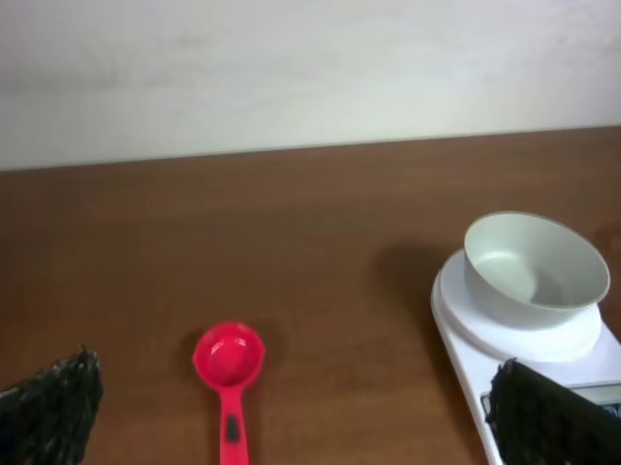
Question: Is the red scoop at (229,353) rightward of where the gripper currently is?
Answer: Nope.

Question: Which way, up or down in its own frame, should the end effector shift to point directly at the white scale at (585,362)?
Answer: down

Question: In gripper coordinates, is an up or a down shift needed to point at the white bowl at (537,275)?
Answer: down

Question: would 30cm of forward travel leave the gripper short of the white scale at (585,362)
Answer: Nope.

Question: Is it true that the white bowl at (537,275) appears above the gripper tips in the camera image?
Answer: Yep.

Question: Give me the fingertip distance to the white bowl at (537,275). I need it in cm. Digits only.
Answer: 39.1

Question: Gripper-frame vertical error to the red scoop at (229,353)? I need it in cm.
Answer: down by 19.1

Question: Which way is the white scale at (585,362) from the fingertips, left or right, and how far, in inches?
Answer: right by 9.6

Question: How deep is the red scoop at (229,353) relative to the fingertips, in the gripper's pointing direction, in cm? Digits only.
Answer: 22.1

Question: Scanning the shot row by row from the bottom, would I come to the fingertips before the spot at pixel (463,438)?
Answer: Nope.

